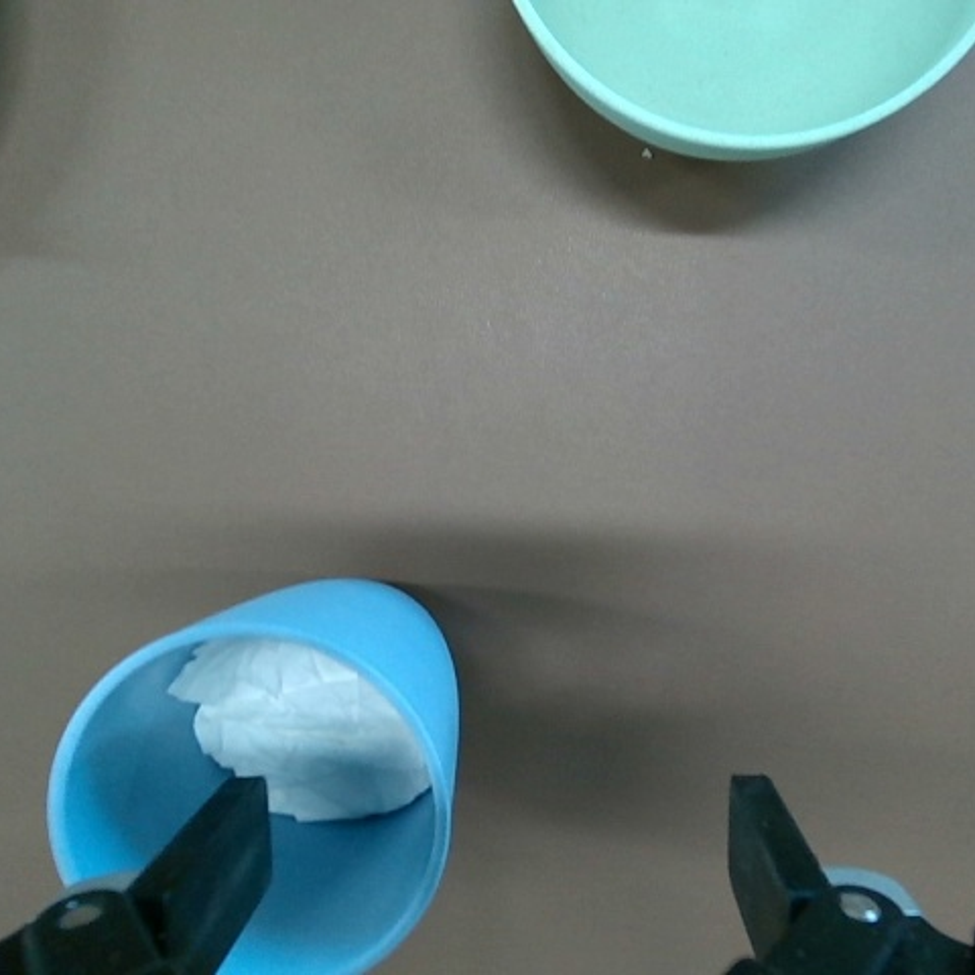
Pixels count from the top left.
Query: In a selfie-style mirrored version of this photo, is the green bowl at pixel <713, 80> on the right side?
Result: No.
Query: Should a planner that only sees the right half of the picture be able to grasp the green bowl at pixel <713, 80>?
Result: Yes.
